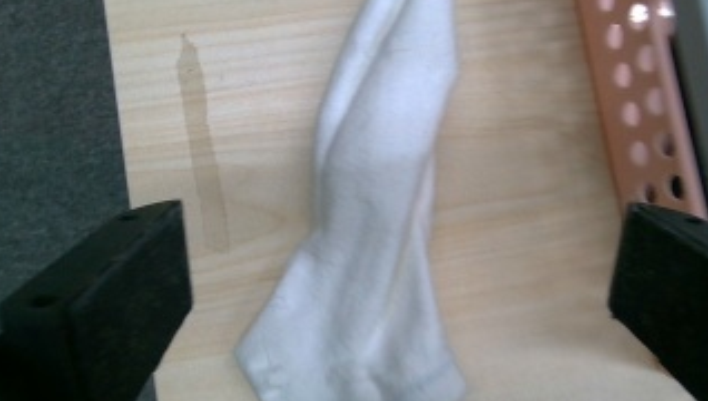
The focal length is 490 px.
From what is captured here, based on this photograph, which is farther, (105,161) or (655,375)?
(105,161)

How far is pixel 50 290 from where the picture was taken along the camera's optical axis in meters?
0.065

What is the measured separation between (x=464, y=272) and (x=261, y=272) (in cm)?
8.1

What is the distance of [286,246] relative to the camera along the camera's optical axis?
19.4cm

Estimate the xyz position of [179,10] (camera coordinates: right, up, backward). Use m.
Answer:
(-0.072, 0.078, -0.205)

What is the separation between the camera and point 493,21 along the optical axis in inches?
8.14

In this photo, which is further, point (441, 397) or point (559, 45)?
point (559, 45)

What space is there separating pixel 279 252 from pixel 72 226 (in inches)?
30.11

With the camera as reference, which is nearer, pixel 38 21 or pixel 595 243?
pixel 595 243

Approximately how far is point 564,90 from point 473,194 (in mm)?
60

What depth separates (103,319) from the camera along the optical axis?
2.68 inches

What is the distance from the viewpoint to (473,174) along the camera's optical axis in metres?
0.199

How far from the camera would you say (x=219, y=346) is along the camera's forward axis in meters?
0.189

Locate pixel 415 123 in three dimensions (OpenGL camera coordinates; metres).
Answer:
(0.021, 0.027, -0.169)

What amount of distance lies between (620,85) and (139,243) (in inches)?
7.04

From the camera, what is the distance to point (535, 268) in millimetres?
195

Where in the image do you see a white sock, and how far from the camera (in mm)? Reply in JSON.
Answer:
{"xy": [375, 255], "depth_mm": 163}

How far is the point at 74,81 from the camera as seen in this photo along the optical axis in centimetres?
84.3
